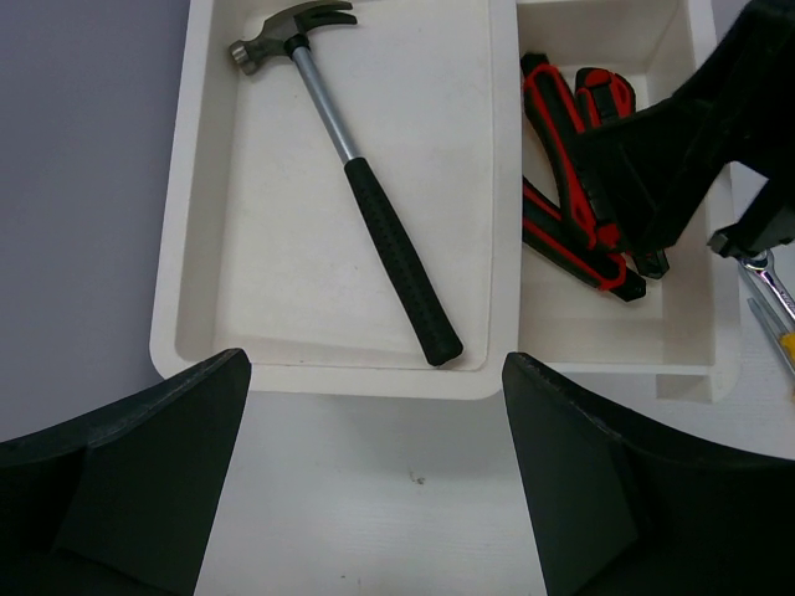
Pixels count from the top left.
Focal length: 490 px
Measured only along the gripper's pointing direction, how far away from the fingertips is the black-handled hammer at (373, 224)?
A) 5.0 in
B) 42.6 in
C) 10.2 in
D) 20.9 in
A)
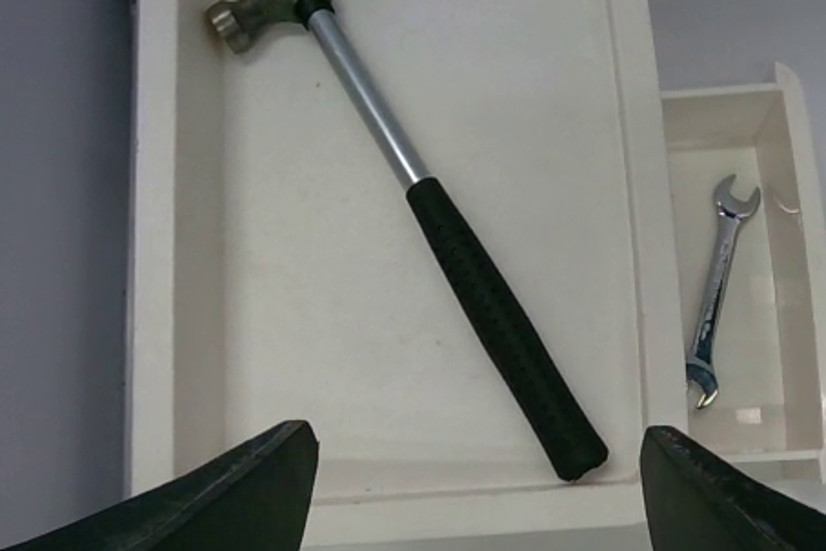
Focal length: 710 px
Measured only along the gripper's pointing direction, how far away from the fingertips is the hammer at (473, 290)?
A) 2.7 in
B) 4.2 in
B)
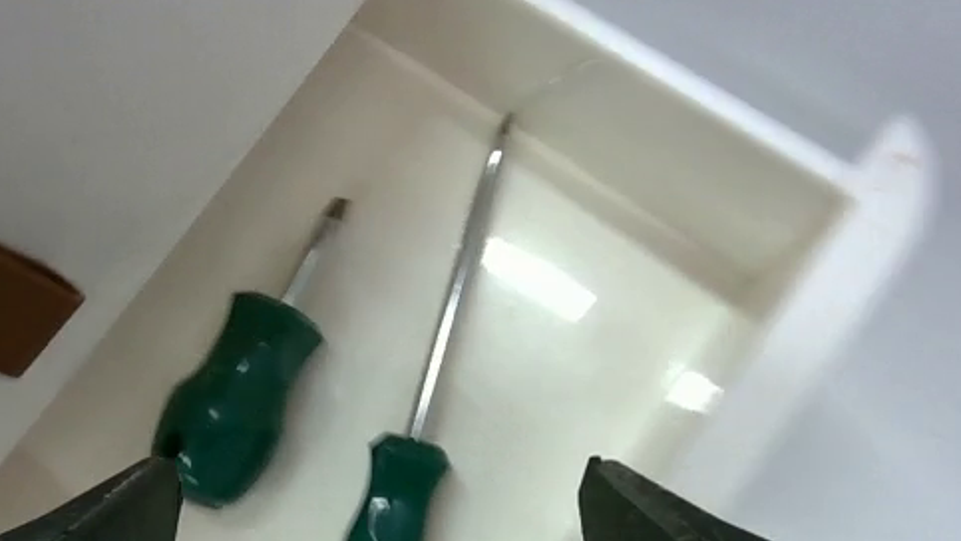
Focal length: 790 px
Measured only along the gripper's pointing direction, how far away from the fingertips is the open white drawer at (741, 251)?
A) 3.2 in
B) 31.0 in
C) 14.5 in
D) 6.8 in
A)
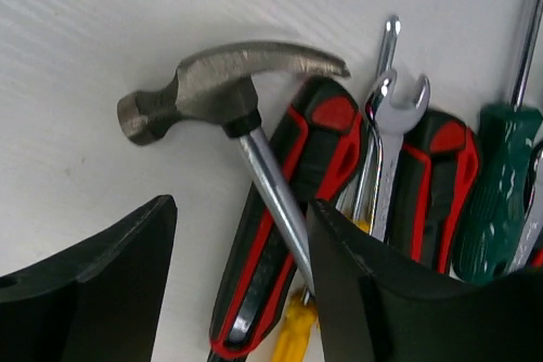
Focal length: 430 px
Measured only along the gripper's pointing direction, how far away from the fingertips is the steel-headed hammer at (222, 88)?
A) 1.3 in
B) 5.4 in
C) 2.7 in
A)
